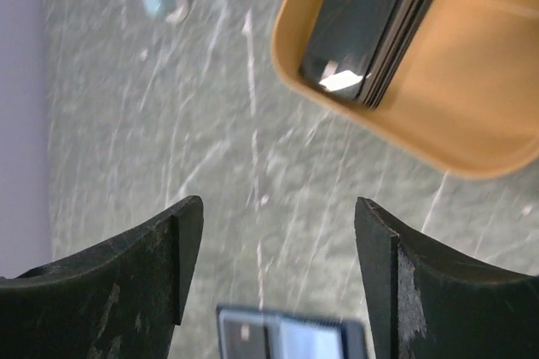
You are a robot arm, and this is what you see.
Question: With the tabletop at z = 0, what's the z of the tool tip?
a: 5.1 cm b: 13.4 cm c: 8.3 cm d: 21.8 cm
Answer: b

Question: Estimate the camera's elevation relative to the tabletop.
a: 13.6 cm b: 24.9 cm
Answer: b

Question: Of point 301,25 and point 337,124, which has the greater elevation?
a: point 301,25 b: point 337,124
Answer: a

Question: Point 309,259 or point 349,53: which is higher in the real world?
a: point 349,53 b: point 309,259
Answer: a

